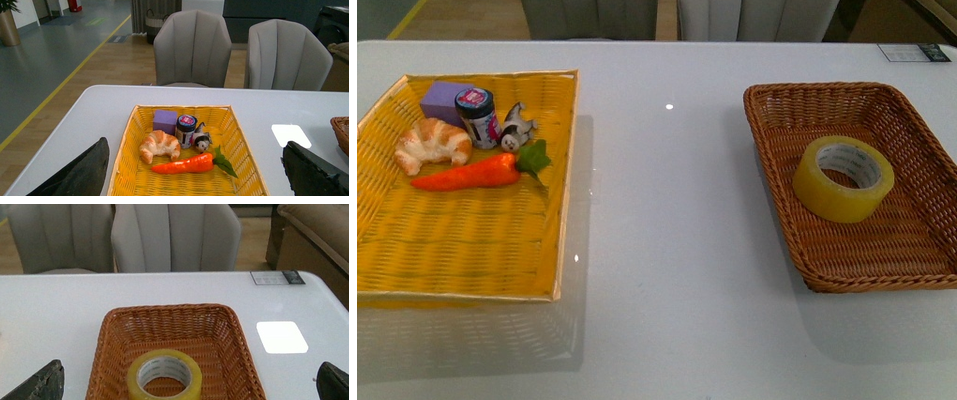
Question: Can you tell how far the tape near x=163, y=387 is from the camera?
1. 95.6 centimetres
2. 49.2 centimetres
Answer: 2

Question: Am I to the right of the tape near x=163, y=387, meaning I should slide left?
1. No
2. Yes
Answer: 2

